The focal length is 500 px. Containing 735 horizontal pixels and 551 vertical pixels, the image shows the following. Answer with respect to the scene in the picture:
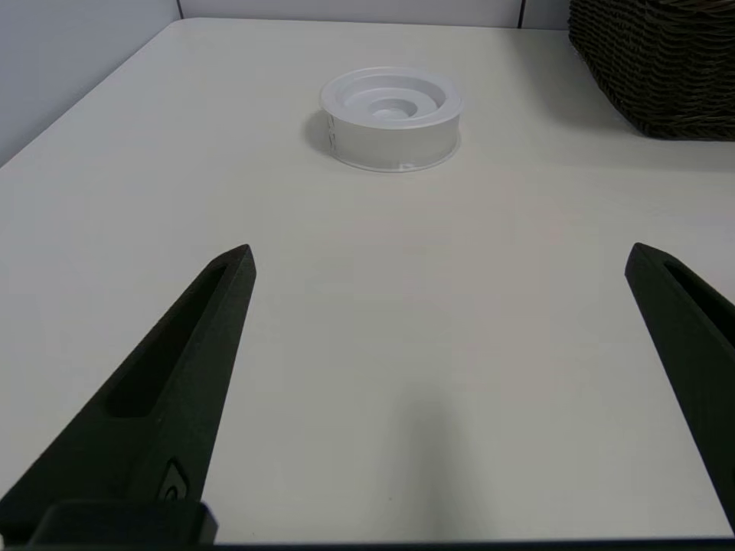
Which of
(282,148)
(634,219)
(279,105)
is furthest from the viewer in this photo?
(279,105)

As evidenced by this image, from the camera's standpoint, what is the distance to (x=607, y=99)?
1.403ft

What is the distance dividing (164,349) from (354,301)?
0.164 m

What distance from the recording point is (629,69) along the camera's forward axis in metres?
0.370

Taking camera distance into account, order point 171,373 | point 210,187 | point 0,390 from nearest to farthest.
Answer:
point 171,373 → point 0,390 → point 210,187

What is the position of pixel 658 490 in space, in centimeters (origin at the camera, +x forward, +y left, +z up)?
(17.1, -10.7, -8.0)

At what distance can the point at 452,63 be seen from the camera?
500 mm

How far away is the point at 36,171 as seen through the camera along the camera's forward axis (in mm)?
355

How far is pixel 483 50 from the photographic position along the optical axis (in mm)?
527

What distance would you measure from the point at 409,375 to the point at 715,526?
125 mm

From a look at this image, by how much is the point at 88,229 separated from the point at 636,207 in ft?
1.107

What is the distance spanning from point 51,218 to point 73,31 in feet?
0.708

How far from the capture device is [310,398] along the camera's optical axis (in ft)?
0.689

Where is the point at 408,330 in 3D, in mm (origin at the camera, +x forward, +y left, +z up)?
(236, -20, -26)

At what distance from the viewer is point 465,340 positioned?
0.229 meters

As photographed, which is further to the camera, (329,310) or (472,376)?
(329,310)

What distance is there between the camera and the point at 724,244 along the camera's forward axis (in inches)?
10.80

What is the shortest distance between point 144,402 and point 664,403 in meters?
0.201

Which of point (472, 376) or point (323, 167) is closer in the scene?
point (472, 376)

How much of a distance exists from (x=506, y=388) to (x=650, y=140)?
277mm

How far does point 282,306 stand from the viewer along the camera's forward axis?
251 mm

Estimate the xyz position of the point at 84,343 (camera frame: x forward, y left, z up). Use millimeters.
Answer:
(238, 130, -32)

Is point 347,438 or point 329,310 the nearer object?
point 347,438
